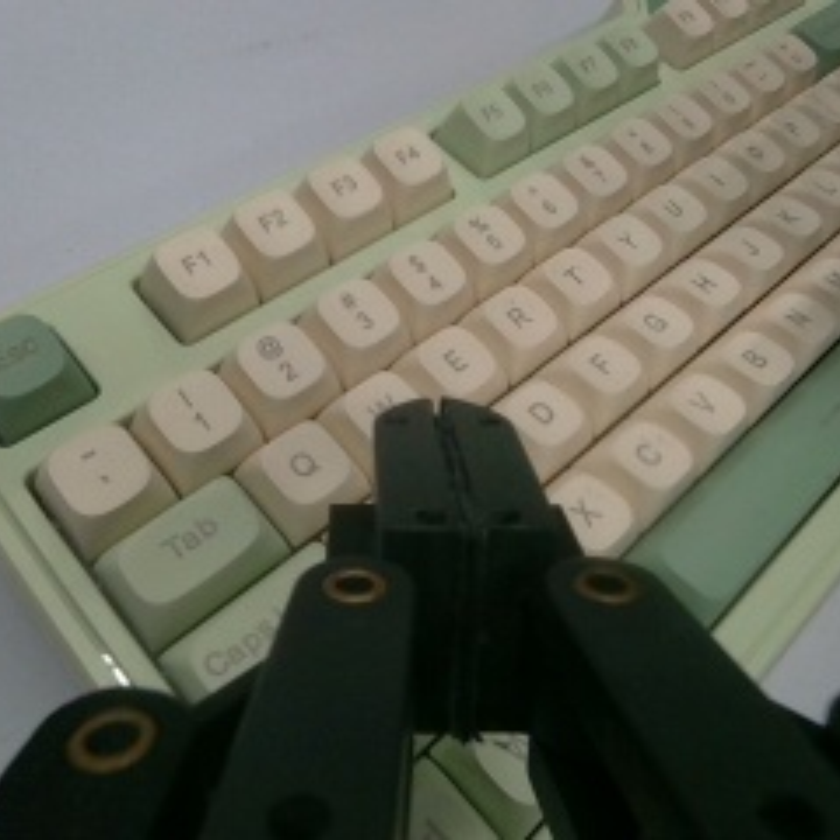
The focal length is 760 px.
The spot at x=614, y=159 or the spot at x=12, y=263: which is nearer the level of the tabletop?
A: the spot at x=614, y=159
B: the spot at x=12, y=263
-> B
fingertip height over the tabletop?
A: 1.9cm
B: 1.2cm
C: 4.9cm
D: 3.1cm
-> C
